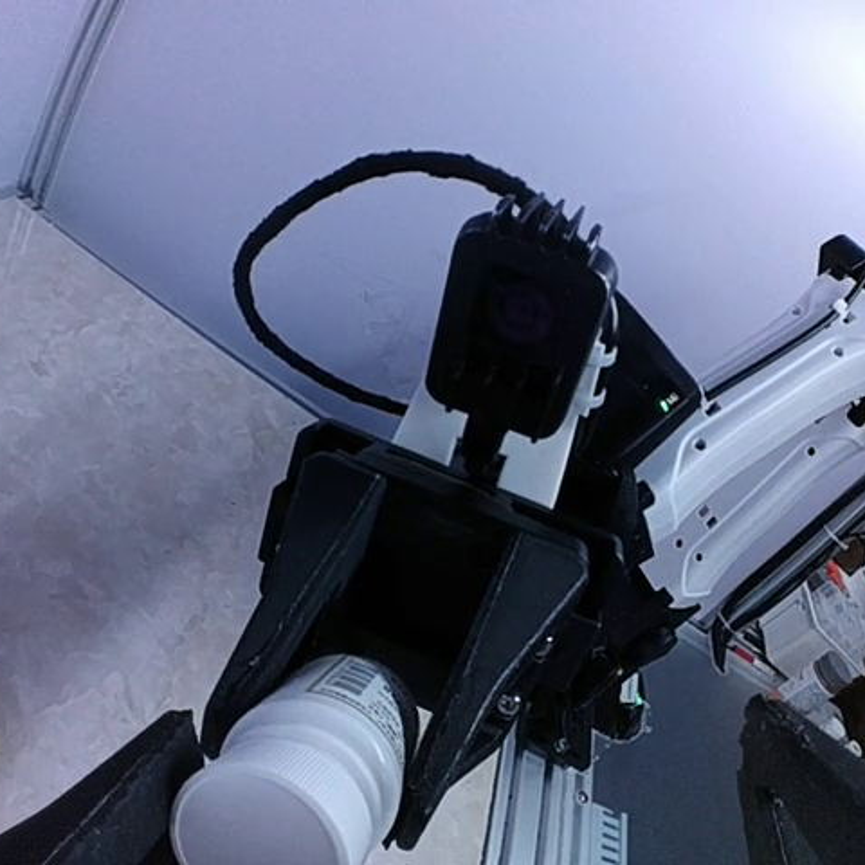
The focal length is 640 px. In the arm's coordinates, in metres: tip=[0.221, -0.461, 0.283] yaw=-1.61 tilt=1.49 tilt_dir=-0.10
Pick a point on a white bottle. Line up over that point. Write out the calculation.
White bottle: pixel (301, 788)
Where the gripper would land: (419, 786)
Error right in the picture ≈ -0.025 m
Error up in the picture ≈ -0.014 m
Picture right, in the arm's axes = (cos(yaw), sin(yaw)) = (cos(-1.61), sin(-1.61)) = (-0.039, -0.999)
Picture up, in the arm's axes = (-sin(yaw), cos(yaw)) = (0.999, -0.039)
Move = error right × picture right + error up × picture up = -0.025 × (-0.039, -0.999) + (-0.014) × (0.999, -0.039) = (-0.013, 0.026) m
New position = tip + move = (0.221, -0.461) + (-0.013, 0.026) = (0.208, -0.435) m
Distance to move = √((-0.013)² + 0.026²) = 0.029 m
Lined up before the move (within 0.02 m)? 0.029 ≥ 0.02, so no
